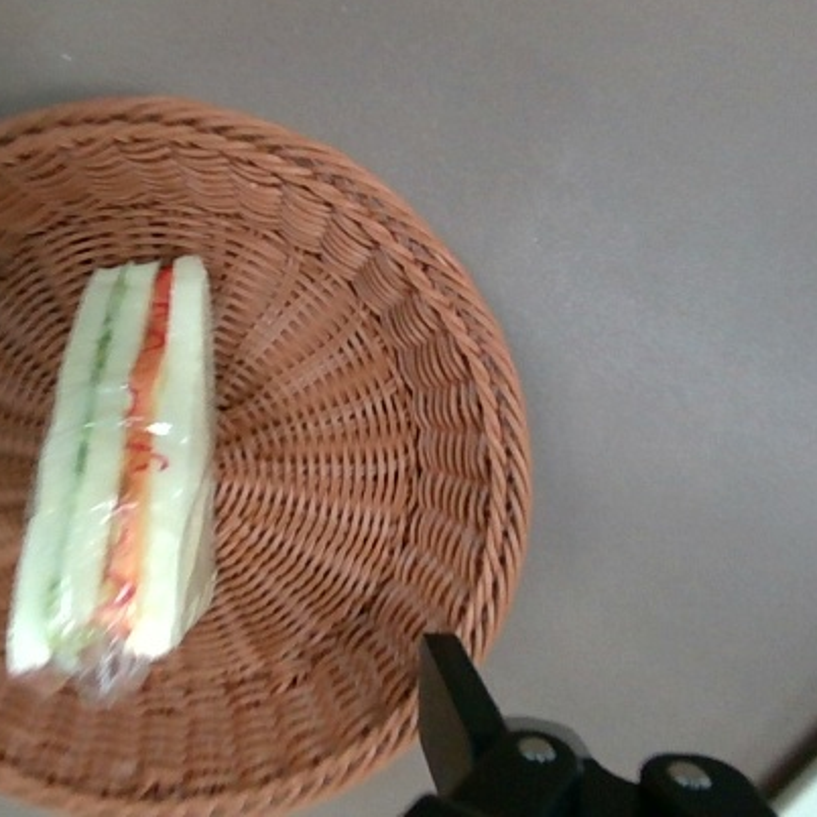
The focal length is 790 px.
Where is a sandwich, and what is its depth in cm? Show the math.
Location: (120, 466)
Endpoints: (92, 697), (177, 258)
Apparent size = √((177 − 92)² + (697 − 258)²) = 447 px
Actual size ≈ 15.5 cm
Distance from the camera = focal length × actual size / apparent size = 790 × 15.5 / 447 = 27.4 cm
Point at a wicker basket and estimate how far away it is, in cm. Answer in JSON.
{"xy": [401, 368], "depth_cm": 33.1}
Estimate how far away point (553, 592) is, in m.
0.36
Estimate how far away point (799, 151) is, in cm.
32.5
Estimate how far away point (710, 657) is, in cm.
36.4
